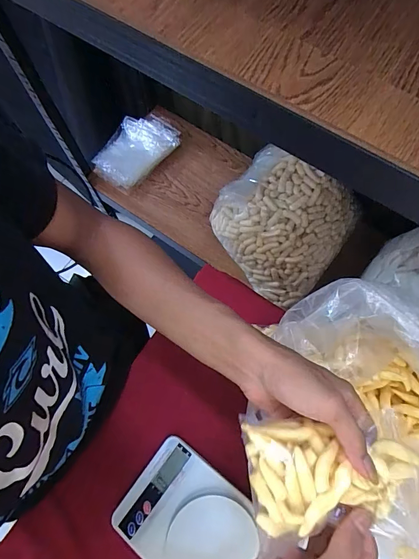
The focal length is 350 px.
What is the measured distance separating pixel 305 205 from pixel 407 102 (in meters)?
0.315

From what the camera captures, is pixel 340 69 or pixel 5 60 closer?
pixel 340 69

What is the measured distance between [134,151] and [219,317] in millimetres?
656

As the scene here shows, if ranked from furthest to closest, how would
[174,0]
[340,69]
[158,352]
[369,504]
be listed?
[158,352] > [174,0] > [340,69] > [369,504]

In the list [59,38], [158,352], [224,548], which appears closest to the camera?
[224,548]

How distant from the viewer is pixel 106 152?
837 mm

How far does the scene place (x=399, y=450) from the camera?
0.933 ft

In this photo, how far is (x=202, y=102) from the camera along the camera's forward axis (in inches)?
14.58

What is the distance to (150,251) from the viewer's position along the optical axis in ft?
1.224

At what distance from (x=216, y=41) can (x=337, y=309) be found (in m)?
0.286

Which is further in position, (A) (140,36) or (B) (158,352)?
(B) (158,352)

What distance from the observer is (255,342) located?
0.292m

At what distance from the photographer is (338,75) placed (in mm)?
312

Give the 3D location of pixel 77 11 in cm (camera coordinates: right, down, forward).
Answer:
(-13.7, -27.7, 36.0)

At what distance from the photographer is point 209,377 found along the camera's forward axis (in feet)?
1.718

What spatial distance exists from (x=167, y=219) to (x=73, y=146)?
0.259m

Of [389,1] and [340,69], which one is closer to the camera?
[340,69]

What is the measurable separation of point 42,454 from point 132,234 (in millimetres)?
226

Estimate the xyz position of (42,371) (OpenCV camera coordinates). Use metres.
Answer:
(-0.137, 0.075, 0.292)

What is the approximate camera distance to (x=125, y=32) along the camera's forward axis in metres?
0.346

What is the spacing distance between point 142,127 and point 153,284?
650 mm

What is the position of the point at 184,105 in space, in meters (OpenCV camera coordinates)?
(-0.062, -0.440, 0.878)

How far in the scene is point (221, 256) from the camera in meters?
0.817
